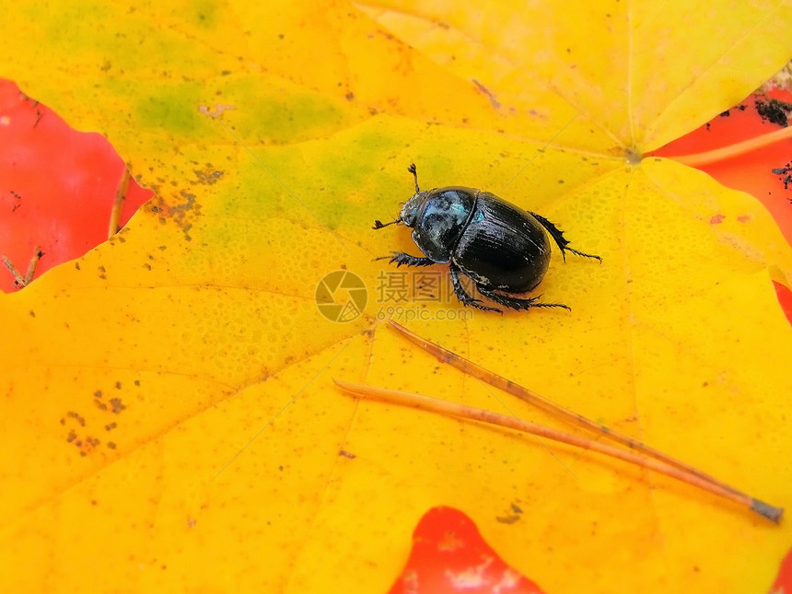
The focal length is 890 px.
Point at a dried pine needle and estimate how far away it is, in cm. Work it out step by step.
Location: (557, 436)
Opposite edges: (336, 381), (782, 510)
Apparent size = √((782 − 336)² + (510 − 381)²) = 464 px
True size ≈ 4.4 cm
Distance from the camera = focal length × true size ÷ apparent size = 890 × 4.4 ÷ 464 = 8.4 cm
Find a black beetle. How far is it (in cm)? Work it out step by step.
Location: (481, 242)
Opposite edges: (401, 209), (600, 261)
Apparent size = √((600 − 401)² + (261 − 209)²) = 206 px
True size ≈ 2.4 cm
Distance from the camera = focal length × true size ÷ apparent size = 890 × 2.4 ÷ 206 = 10.4 cm
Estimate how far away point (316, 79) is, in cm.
9.5
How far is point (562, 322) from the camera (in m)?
0.091
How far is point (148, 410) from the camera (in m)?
0.082
